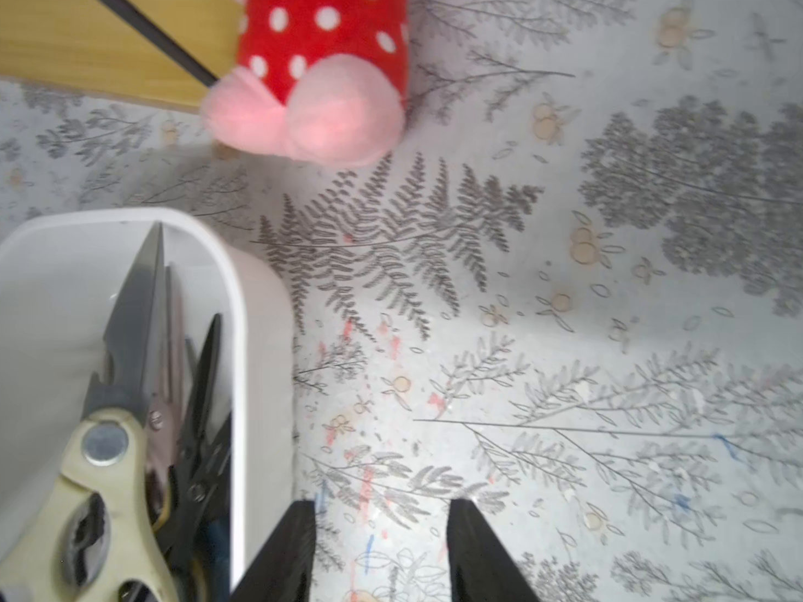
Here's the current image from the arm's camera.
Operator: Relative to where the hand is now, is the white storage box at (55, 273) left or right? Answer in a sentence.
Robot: For alignment with the white storage box at (55, 273), the direction of travel is left.
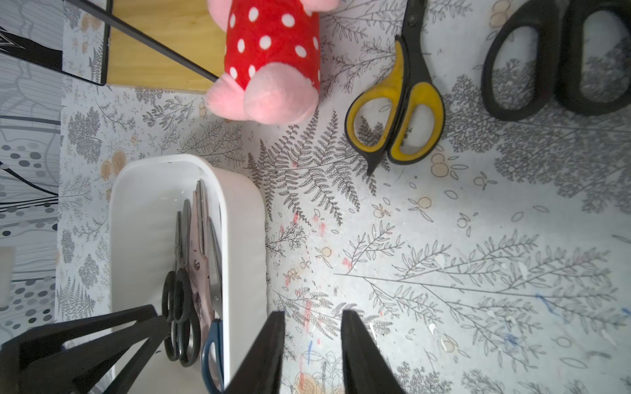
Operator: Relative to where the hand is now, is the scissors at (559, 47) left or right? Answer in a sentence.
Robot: For alignment with the scissors at (559, 47), the direction of travel is right.
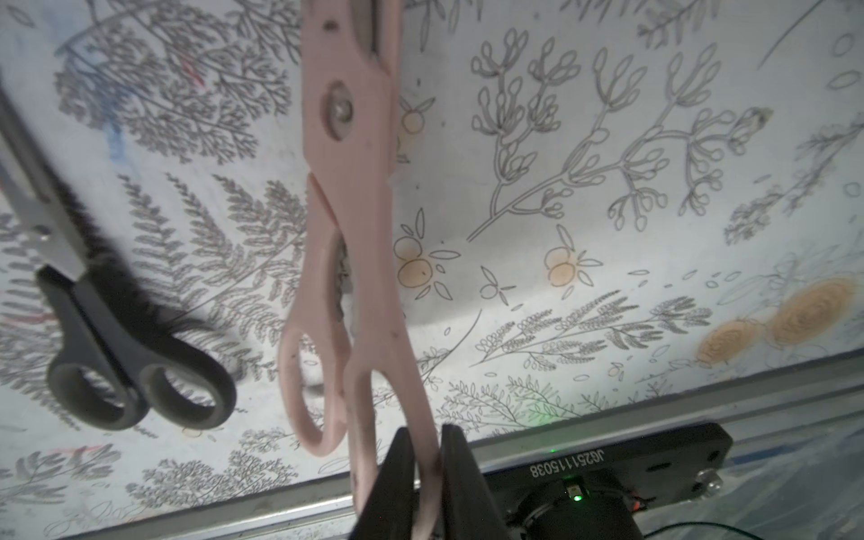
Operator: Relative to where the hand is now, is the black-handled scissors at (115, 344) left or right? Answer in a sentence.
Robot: For alignment with the black-handled scissors at (115, 344), the direction of travel is left.
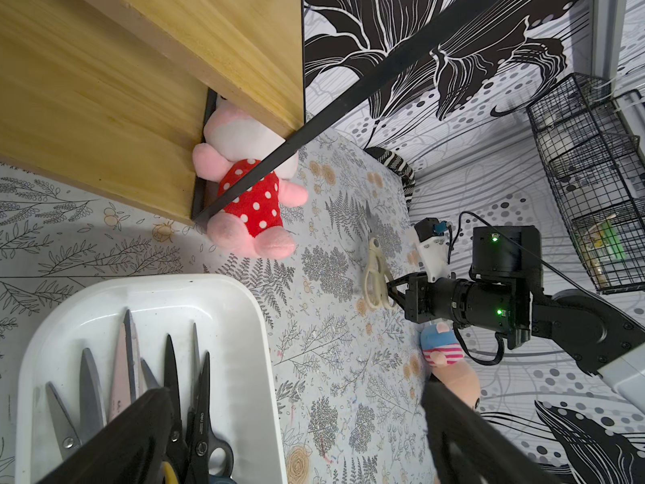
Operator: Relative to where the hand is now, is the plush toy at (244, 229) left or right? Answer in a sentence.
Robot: For alignment with the plush toy at (244, 229), the direction of travel is left.
